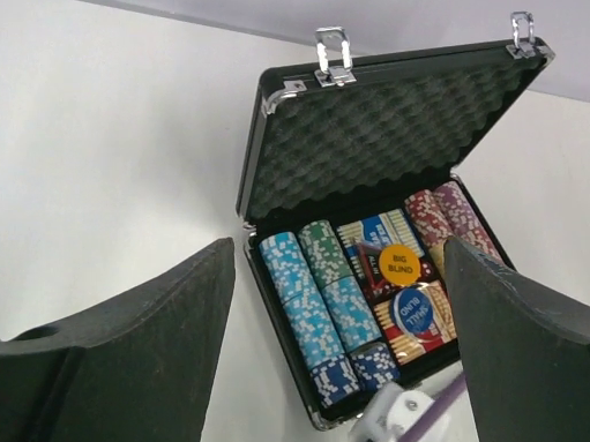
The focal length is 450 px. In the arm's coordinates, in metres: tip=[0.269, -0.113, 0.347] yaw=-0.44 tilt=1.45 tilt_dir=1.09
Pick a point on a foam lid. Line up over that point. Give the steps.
Foam lid: at (375, 136)
Spot straight below the gripper: (241, 400)
Error right in the picture: about 0.090 m
Error up in the picture: about 0.222 m
Picture right, in the arm's axes = (cos(yaw), sin(yaw)) = (cos(-0.44), sin(-0.44)) = (0.905, -0.426)
Picture up, in the arm's axes = (-sin(yaw), cos(yaw)) = (0.426, 0.905)
Move = error right * picture right + error up * picture up = 0.090 * (0.905, -0.426) + 0.222 * (0.426, 0.905) = (0.176, 0.163) m
Target = tip + move = (0.269, -0.113) + (0.176, 0.163) = (0.445, 0.050) m
Distance to move = sqrt(0.176^2 + 0.163^2) = 0.240 m
Lined up before moving (within 0.02 m)? 0.240 >= 0.02, so no
